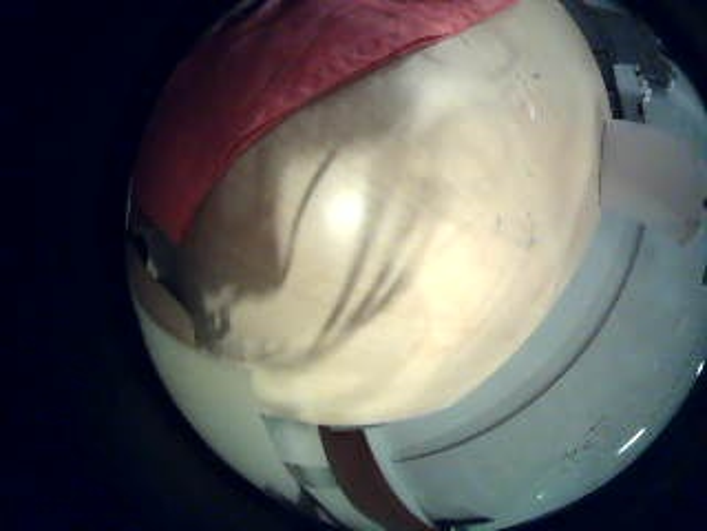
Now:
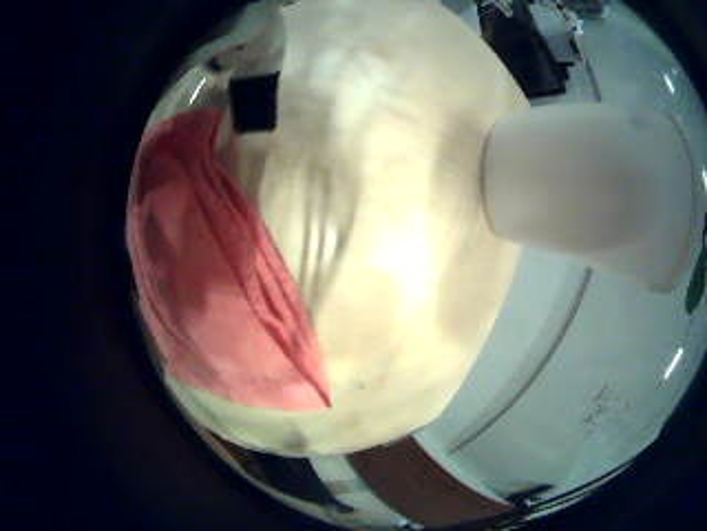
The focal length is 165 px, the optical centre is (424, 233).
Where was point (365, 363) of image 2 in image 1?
[550, 205]
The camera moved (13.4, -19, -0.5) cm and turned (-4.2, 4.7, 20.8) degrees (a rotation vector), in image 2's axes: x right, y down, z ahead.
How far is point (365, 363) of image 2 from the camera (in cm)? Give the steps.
In image 1: (550, 205)
Lens distortion: too large to triangulate
Depth: about 12.6 cm
